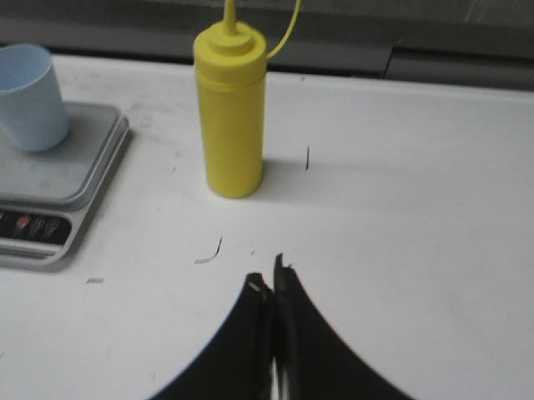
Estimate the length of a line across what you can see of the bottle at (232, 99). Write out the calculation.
True size ≈ 5.7 cm
Edge pixels: (198, 99), (264, 99)
Size in the image = 264 − 198 = 66 px
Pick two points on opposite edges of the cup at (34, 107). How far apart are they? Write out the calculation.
True size ≈ 10.4 cm
Edge pixels: (34, 45), (34, 151)
Size in the image = 151 − 45 = 106 px
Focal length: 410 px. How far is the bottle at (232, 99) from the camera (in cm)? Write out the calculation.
Depth = focal length × true size ÷ size in the image = 410 × 5.7 ÷ 66 = 35.4 cm
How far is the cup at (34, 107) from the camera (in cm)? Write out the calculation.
Depth = focal length × true size ÷ size in the image = 410 × 10.4 ÷ 106 = 40.2 cm
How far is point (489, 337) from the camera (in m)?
0.346
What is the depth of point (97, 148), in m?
0.438
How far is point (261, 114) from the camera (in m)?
0.380
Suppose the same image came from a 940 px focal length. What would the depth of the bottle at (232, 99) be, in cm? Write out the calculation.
Depth = focal length × true size ÷ size in the image = 940 × 5.7 ÷ 66 = 81.2 cm
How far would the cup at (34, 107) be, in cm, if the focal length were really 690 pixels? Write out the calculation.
Depth = focal length × true size ÷ size in the image = 690 × 10.4 ÷ 106 = 67.7 cm
